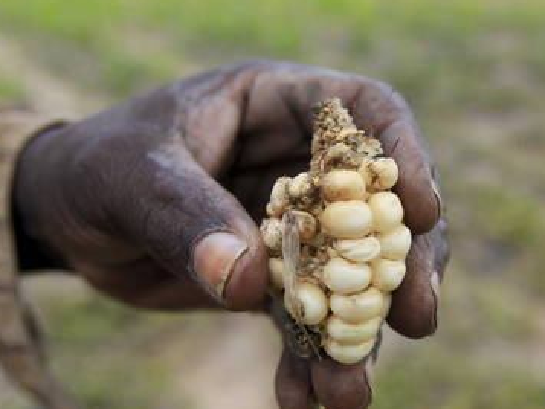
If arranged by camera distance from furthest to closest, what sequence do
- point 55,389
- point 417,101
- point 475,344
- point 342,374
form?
1. point 417,101
2. point 475,344
3. point 55,389
4. point 342,374

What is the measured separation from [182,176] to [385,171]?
0.32 m

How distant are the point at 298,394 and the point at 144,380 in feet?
8.38

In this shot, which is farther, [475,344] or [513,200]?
[513,200]

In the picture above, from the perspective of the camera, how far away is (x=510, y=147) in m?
6.30

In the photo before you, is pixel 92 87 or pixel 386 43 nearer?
pixel 92 87

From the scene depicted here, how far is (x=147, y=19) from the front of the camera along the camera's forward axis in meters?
11.4

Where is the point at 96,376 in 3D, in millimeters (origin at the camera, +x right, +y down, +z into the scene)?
(-896, 875, 3398)

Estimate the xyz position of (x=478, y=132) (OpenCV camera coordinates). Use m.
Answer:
(2.12, -0.75, 6.63)

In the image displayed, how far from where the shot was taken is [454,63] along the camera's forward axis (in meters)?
8.69

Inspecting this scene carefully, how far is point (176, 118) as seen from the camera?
47.0 inches

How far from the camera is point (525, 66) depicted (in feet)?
28.3

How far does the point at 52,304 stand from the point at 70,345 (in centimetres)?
40

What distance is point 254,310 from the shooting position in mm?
1195

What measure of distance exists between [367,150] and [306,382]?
38 cm

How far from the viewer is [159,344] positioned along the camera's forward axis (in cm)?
369

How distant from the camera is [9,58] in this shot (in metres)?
9.58

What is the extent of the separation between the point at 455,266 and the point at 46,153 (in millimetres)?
3506

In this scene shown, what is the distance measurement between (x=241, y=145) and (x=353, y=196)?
441mm

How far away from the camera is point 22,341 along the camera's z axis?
1443 millimetres

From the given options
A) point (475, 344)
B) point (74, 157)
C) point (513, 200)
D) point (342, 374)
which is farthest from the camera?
point (513, 200)

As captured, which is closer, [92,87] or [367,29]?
[92,87]

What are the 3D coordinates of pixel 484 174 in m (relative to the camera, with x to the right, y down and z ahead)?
(1.85, -0.26, 5.63)
